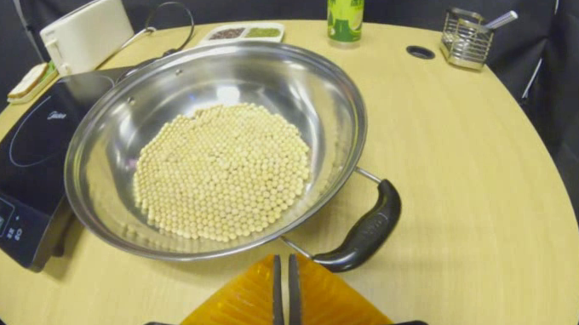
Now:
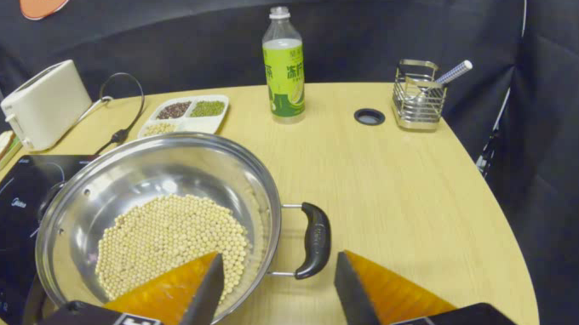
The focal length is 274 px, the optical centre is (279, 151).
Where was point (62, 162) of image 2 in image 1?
[109, 75]
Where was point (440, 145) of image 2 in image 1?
[488, 84]
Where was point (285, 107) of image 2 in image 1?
[345, 32]
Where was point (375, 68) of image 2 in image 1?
[421, 18]
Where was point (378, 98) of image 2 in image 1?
[427, 40]
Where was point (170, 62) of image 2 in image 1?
[218, 1]
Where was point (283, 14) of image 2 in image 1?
out of view
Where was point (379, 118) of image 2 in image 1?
[429, 55]
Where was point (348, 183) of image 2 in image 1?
[408, 103]
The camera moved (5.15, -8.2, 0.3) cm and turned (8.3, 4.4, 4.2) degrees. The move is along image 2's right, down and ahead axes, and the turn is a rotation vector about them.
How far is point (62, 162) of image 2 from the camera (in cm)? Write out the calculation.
In image 1: (109, 75)
Lens distortion: too large to triangulate
Depth by eye: about 34.5 cm
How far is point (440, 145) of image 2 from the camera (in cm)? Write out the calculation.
In image 1: (488, 84)
Lens distortion: too large to triangulate
Depth by eye: about 38.7 cm
